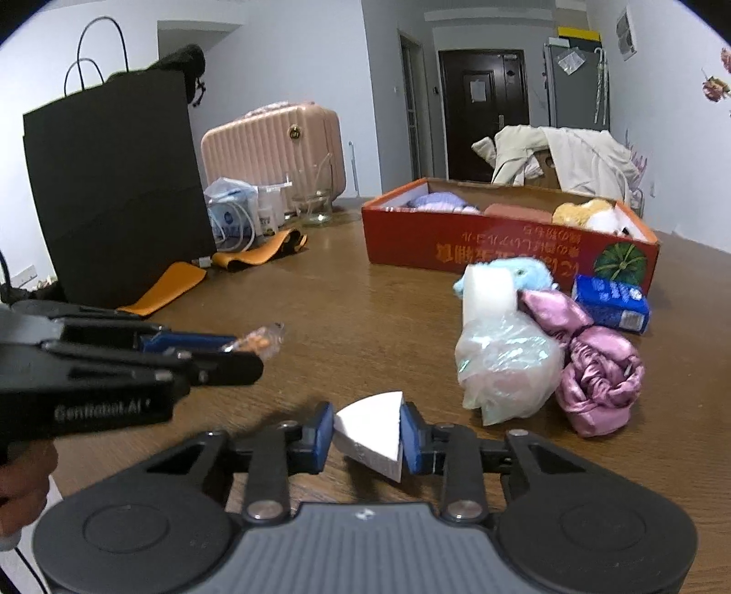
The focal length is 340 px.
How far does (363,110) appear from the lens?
2412 millimetres

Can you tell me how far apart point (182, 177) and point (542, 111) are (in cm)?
465.0

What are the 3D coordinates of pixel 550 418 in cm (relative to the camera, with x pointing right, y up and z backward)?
(11.0, -5.3, -18.0)

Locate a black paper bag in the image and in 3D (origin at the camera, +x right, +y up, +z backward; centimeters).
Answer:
[119,192], at (-32.8, 18.1, -33.3)

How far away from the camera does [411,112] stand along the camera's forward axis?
10.500 feet

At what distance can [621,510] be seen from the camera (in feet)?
0.144

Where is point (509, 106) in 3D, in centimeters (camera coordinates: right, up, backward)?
(187.0, 294.7, -349.1)

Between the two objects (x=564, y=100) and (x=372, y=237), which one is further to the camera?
(x=564, y=100)

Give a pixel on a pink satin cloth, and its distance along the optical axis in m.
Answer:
(594, 374), 0.165 m

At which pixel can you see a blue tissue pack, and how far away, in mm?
(612, 301), 234 mm

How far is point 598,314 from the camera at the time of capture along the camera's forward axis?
0.246m

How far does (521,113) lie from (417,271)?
4.602 m

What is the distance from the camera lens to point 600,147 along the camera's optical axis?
0.802 m

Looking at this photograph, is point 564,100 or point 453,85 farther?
point 453,85

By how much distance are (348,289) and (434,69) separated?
473.9 centimetres

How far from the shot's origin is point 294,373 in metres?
0.244

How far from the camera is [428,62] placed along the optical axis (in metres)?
3.287

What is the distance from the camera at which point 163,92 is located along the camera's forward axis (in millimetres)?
325

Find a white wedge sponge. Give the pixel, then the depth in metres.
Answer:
(373, 433), 0.134 metres

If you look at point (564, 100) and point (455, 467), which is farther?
point (564, 100)

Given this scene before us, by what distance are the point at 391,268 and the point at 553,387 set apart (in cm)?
25.6

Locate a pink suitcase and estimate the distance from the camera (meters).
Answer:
(273, 146), 0.596 meters
